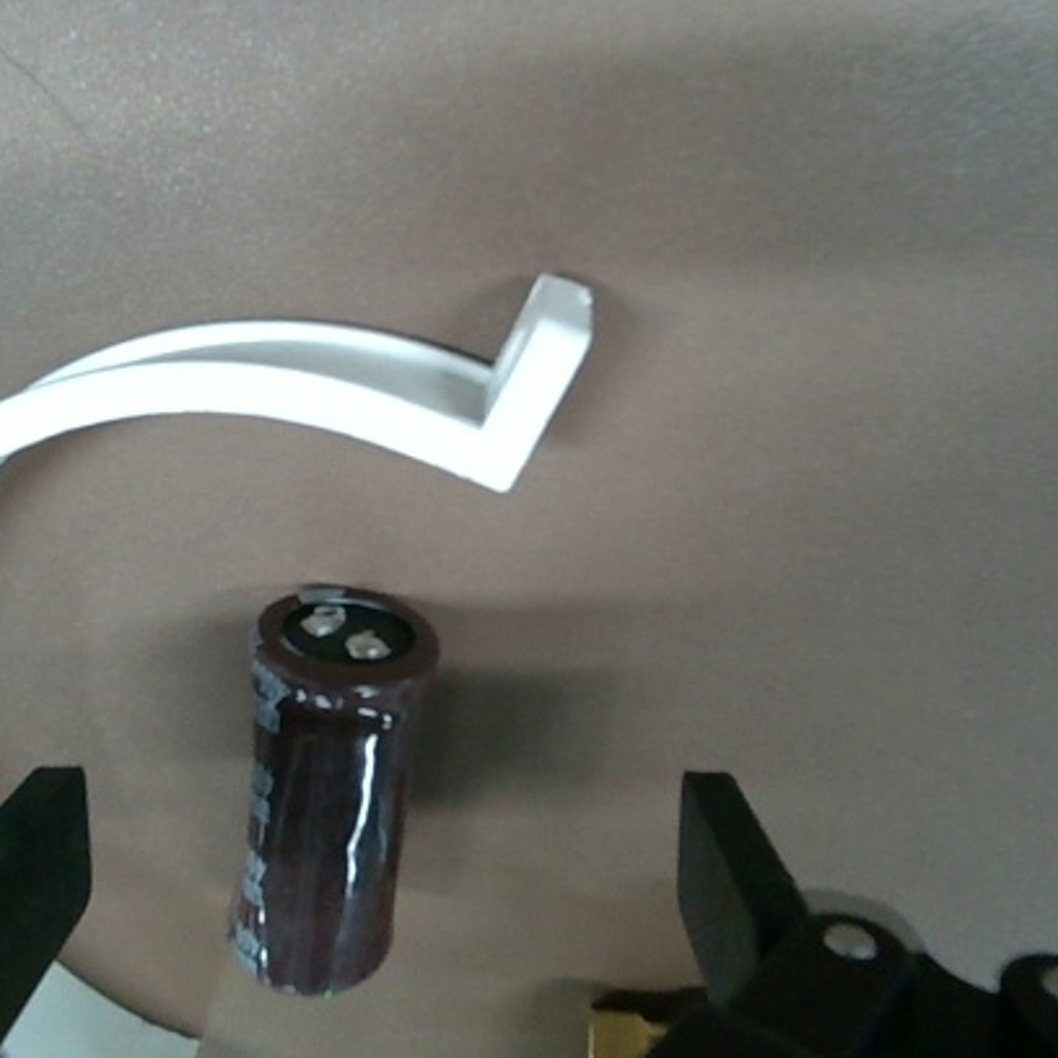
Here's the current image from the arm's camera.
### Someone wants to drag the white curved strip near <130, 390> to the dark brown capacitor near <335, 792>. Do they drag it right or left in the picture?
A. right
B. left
A

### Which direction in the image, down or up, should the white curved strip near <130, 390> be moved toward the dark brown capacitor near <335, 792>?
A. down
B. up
A

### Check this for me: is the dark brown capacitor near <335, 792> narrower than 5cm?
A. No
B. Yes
B

